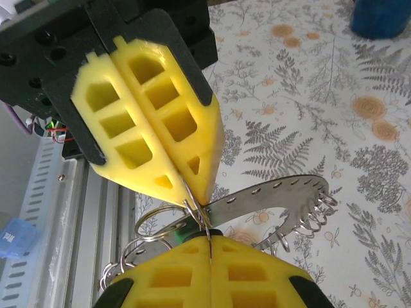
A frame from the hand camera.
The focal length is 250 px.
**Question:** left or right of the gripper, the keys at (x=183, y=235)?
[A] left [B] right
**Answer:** [A]

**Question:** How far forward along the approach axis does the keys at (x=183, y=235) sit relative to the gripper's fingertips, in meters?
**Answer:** 0.017 m.

